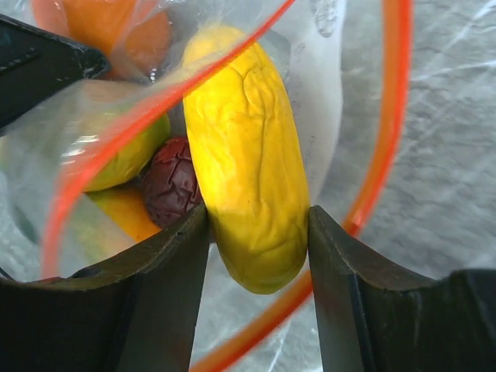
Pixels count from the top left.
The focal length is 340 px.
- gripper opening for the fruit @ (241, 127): 44 millimeters
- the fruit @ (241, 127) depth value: 133 millimeters
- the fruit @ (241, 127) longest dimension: 94 millimeters
